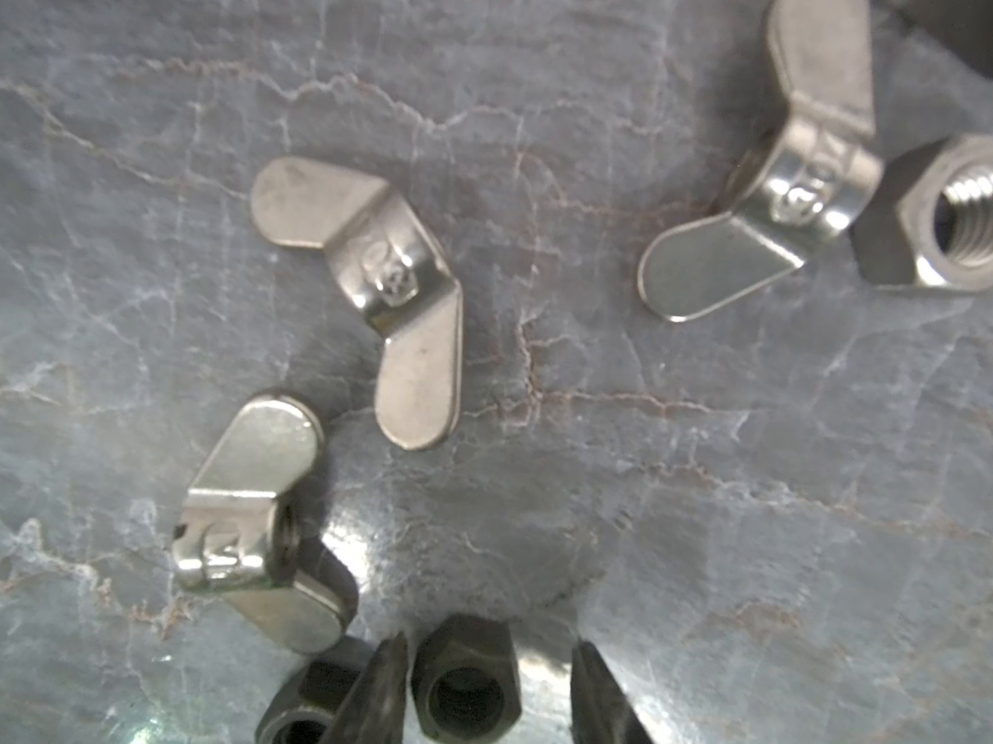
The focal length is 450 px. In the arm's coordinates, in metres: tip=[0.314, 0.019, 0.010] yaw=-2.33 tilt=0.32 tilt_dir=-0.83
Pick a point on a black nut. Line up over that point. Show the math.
Black nut: at (468, 693)
Spot straight below the gripper: (485, 664)
Gap right in the picture ≈ -0.004 m
Gap up in the picture ≈ -0.006 m
Picture right, in the arm's axes = (cos(yaw), sin(yaw)) = (cos(-2.33), sin(-2.33)) = (-0.688, -0.725)
Picture up, in the arm's axes = (-sin(yaw), cos(yaw)) = (0.725, -0.688)
Move = gap right * picture right + gap up * picture up = -0.004 * (-0.688, -0.725) + (-0.006) * (0.725, -0.688) = (-0.002, 0.007) m
New position = tip + move = (0.314, 0.019) + (-0.002, 0.007) = (0.312, 0.026) m
Length of the move = sqrt((-0.002)^2 + 0.007^2) = 0.007 m
Lined up to begin with (within 0.02 m)? 0.007 < 0.02, so yes
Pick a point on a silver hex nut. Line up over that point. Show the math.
Silver hex nut: at (950, 210)
Spot straight below the gripper: (485, 664)
Gap right in the picture ≈ 0.088 m
Gap up in the picture ≈ 0.085 m
Picture right, in the arm's axes = (cos(yaw), sin(yaw)) = (cos(-2.33), sin(-2.33)) = (-0.688, -0.725)
Picture up, in the arm's axes = (-sin(yaw), cos(yaw)) = (0.725, -0.688)
Move = gap right * picture right + gap up * picture up = 0.088 * (-0.688, -0.725) + 0.085 * (0.725, -0.688) = (0.001, -0.122) m
New position = tip + move = (0.314, 0.019) + (0.001, -0.122) = (0.315, -0.103) m
Length of the move = sqrt(0.001^2 + (-0.122)^2) = 0.122 m
Lined up to begin with (within 0.02 m)? 0.122 >= 0.02, so no
